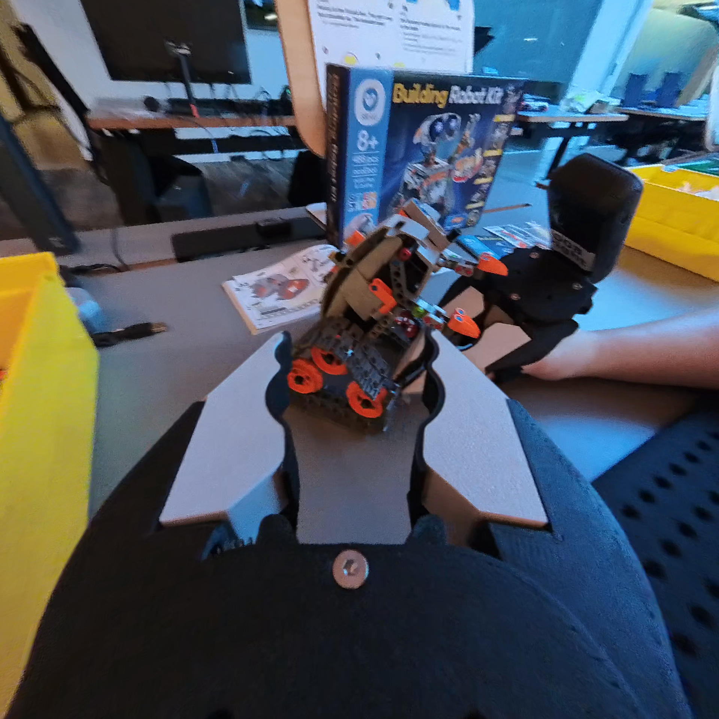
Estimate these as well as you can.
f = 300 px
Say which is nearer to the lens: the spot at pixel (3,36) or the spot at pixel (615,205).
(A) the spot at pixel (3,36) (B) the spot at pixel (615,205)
B
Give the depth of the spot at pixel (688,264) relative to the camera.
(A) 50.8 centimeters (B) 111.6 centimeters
A
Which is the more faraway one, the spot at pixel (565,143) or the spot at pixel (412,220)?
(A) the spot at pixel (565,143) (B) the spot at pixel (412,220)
A
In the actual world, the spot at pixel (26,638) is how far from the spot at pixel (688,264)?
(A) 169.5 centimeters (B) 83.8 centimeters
B
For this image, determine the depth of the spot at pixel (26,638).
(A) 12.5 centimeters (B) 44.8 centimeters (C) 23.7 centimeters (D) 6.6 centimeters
A
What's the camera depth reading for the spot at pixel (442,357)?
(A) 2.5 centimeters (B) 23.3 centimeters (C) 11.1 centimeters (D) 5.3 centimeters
C
